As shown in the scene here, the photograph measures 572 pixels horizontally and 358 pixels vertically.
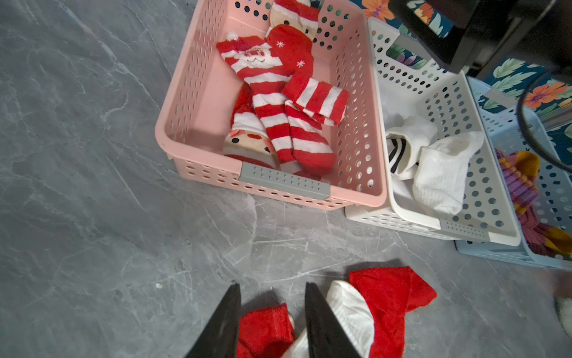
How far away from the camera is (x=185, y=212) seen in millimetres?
209

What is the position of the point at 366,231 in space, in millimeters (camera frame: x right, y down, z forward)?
(125, 67, 278)

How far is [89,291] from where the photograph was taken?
16.5 centimetres

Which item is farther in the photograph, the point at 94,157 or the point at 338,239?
the point at 338,239

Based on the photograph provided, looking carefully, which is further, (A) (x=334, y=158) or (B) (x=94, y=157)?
(A) (x=334, y=158)

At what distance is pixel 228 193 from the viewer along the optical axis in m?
0.230

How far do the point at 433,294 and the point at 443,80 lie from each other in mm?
353

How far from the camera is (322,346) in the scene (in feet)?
0.233

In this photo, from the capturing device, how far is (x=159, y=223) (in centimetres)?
19.8

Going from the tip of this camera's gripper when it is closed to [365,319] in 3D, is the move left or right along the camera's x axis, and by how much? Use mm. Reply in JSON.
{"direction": "right", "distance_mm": 93}

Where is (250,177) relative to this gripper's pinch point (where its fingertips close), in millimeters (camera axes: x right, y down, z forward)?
(-20, -53, 61)

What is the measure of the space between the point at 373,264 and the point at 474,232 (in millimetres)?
115

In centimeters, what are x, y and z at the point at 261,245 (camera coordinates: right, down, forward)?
(-1.7, 6.8, 22.4)

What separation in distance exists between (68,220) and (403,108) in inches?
20.28

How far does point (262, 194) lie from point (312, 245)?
0.280 feet

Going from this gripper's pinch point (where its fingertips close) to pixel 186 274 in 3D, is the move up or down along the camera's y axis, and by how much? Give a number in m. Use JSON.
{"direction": "down", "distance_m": 0.033}

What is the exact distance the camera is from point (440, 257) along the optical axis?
1.017ft

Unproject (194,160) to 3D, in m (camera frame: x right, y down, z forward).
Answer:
(-0.060, -0.014, 0.146)

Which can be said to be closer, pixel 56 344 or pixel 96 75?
pixel 56 344

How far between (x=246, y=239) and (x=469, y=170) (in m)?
0.357

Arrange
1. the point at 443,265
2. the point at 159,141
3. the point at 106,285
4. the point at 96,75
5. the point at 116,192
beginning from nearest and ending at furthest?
the point at 159,141, the point at 106,285, the point at 116,192, the point at 96,75, the point at 443,265

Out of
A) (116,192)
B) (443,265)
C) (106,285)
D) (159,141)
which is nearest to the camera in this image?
(159,141)

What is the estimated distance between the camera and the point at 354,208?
0.832 feet

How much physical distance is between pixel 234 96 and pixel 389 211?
0.760ft

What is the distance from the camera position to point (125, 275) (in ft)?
0.577

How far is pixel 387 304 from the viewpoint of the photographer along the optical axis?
23.5cm

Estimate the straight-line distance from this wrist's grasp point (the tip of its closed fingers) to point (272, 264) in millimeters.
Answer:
131
